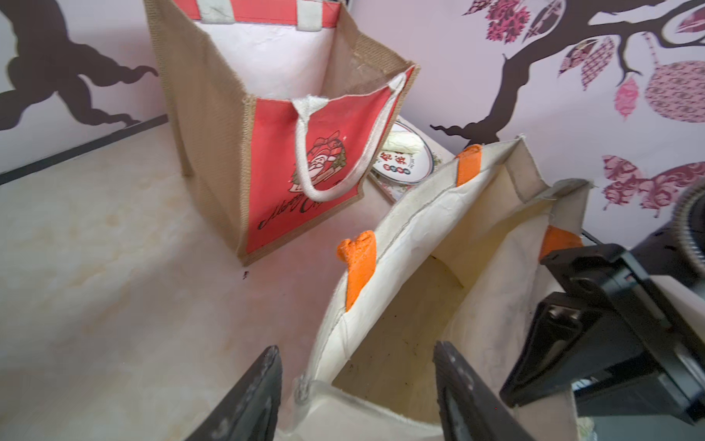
Q1. At what distance from the camera does point [559, 256] appear, in inches?
A1. 7.5 inches

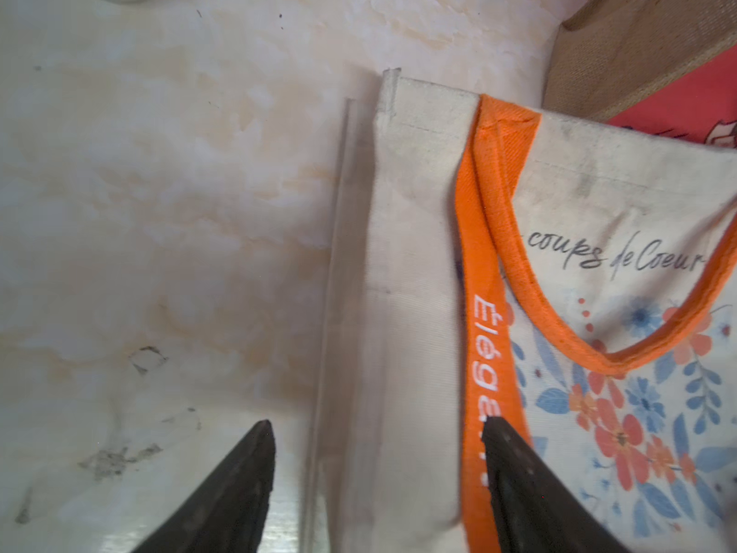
Q2. At what distance from the camera does point [482, 498] appear, in inches?
A2. 5.8 inches

